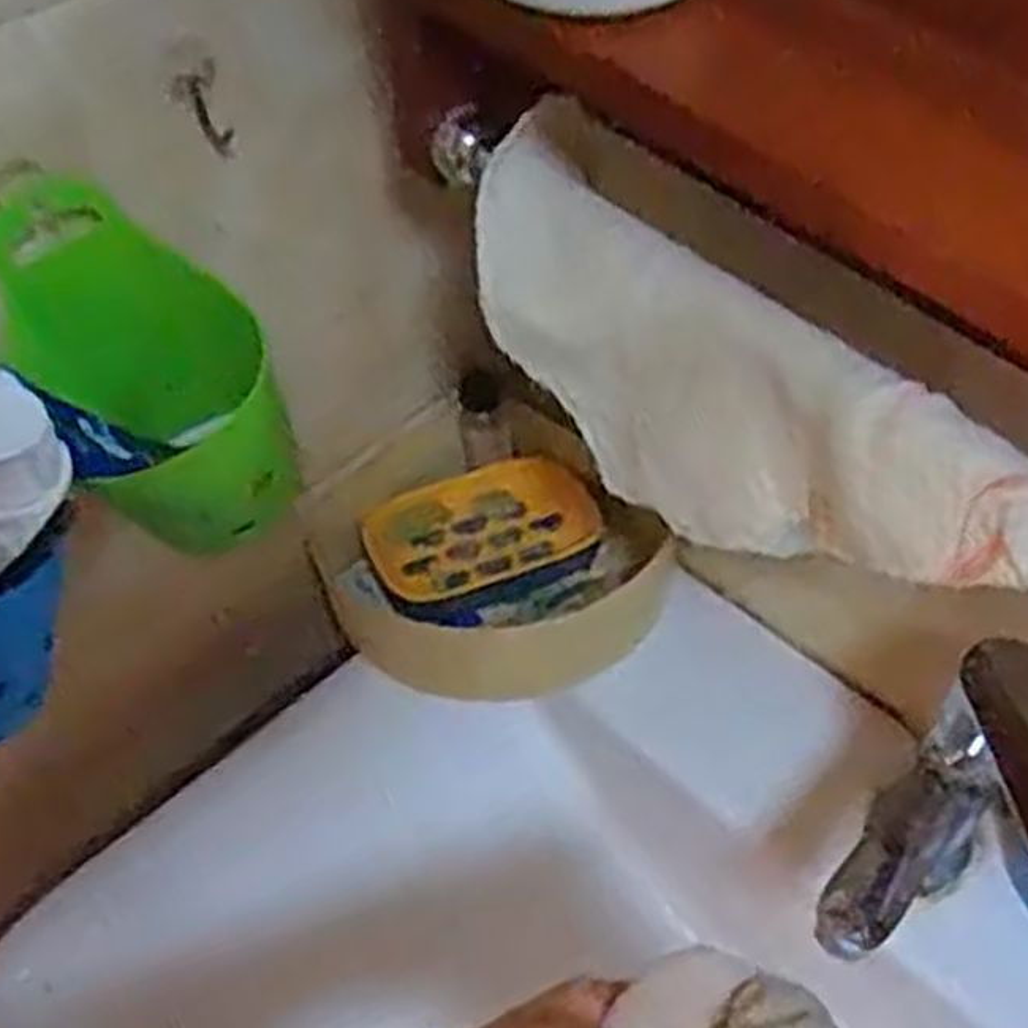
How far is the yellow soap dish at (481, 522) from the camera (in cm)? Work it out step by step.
Edges: (370, 568), (591, 494)
Actual size ≈ 13.6 cm
Size in pixels = √((591 − 370)² + (568 − 494)²) = 233 px
Focal length ≈ 1240 px
Distance from the camera = focal length × actual size ÷ size in pixels = 1240 × 13.6 ÷ 233 = 72.4 cm
